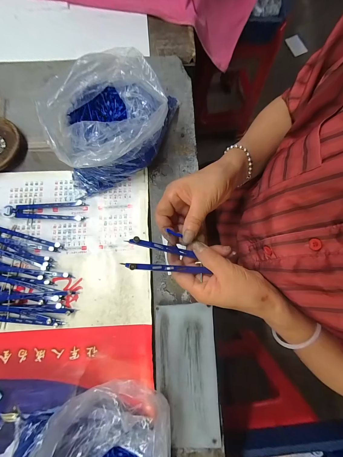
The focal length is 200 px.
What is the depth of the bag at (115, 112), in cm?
33.7
